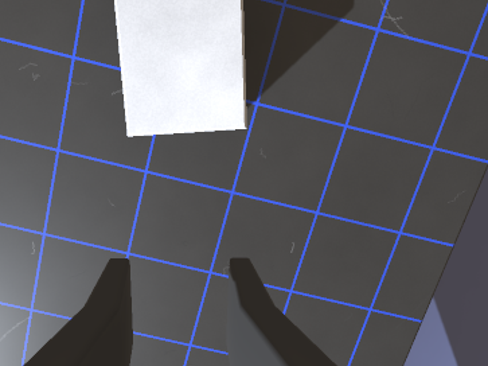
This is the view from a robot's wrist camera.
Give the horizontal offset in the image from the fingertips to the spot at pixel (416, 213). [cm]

Right: 11.8 cm.

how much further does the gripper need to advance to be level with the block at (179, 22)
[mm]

About 108 mm.

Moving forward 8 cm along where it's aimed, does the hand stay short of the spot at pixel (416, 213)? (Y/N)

Y.

